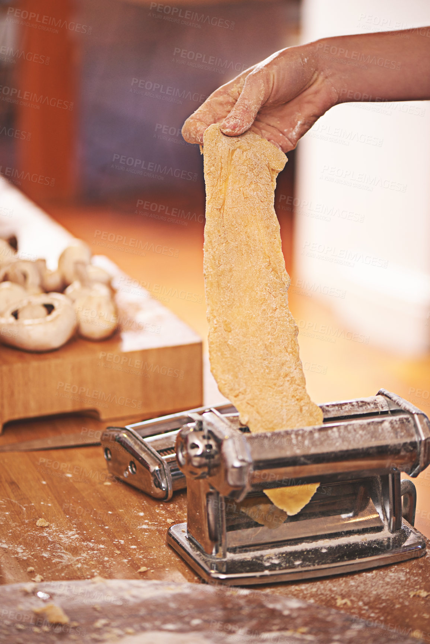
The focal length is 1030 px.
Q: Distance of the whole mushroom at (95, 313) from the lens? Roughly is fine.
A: 87 centimetres.
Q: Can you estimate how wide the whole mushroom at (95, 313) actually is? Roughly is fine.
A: 5 centimetres.
